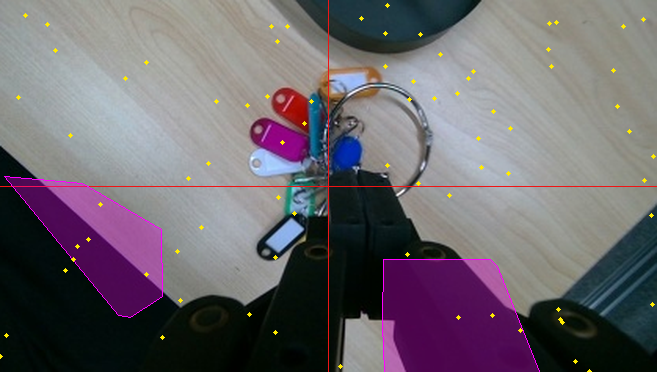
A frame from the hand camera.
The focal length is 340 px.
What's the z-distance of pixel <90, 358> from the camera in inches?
Pixel <90, 358> sits about 11 inches away.

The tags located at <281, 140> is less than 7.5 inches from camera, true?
no

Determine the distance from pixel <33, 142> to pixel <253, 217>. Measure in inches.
Looks like 7 inches.

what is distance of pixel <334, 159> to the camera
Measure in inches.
The camera is 10 inches from pixel <334, 159>.

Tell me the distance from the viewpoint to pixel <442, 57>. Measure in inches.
Around 11 inches.

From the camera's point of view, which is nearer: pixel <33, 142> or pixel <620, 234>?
It's pixel <33, 142>.

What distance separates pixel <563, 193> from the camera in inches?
Approximately 11 inches.

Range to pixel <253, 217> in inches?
The depth is 11 inches.

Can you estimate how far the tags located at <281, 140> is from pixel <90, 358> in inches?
About 9 inches, straight-line.

